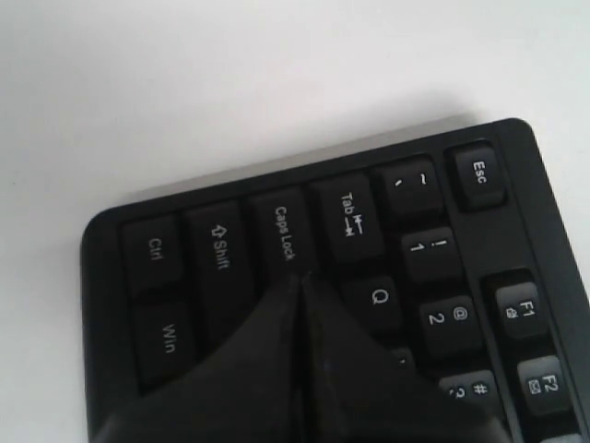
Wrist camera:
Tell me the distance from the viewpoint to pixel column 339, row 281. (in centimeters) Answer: Maybe 12.7 centimeters.
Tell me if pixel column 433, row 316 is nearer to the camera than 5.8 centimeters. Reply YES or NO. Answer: NO
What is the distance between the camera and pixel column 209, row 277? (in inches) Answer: The depth is 5.1 inches.
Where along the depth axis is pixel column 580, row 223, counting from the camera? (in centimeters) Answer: Estimated at 14.6 centimeters.
